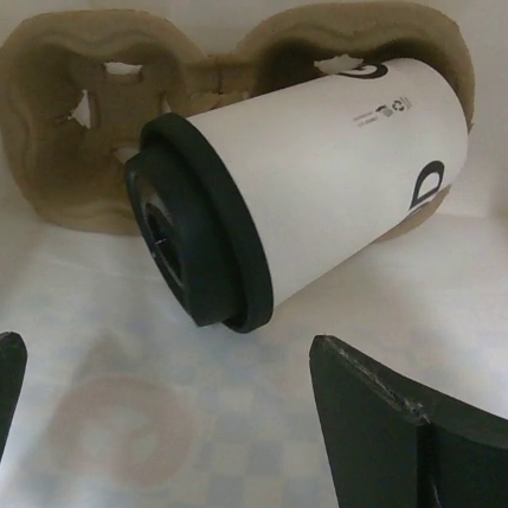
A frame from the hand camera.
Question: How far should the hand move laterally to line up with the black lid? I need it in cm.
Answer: 0.8 cm to the right

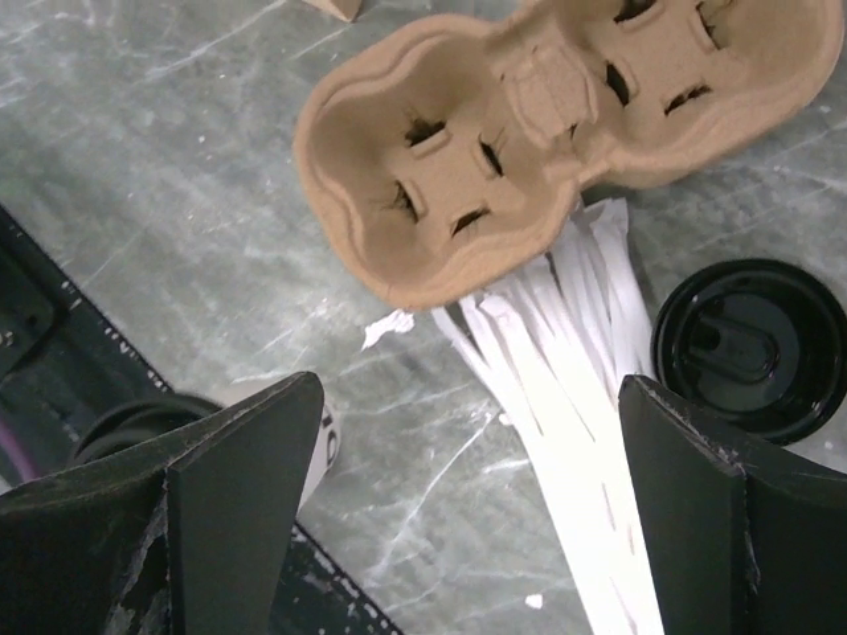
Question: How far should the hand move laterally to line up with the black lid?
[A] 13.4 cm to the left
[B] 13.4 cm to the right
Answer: B

